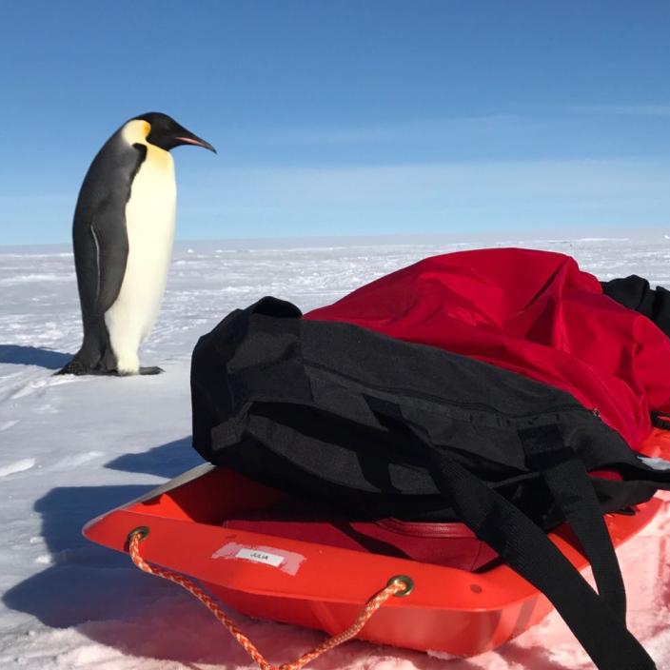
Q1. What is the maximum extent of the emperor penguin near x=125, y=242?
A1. close to 0.94 m

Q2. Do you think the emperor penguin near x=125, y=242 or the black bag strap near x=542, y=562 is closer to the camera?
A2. The black bag strap is the nearer one.

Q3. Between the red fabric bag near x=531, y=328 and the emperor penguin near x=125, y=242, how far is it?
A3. My estimate is 2.68 m.

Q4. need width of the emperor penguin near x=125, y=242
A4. Maybe 0.35 m.

